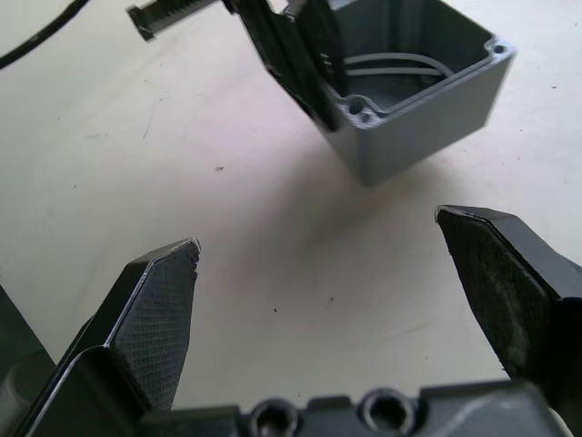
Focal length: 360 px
Estimate how far the surface at x=456, y=236 lies from the surface at x=355, y=126 in the physical scene. I need it in m. Roughly is fine.
Answer: 0.06
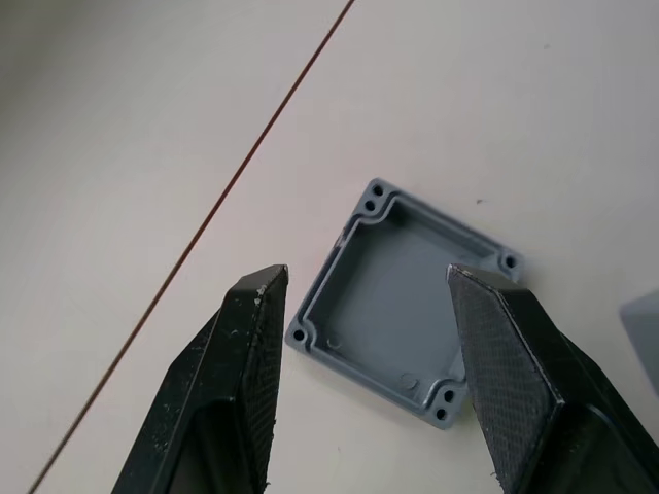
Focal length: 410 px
Estimate how far the surface at x=473, y=378 lies from the surface at x=353, y=306 in the physical scene. I need it in m. Roughly is fine.
Answer: 0.09
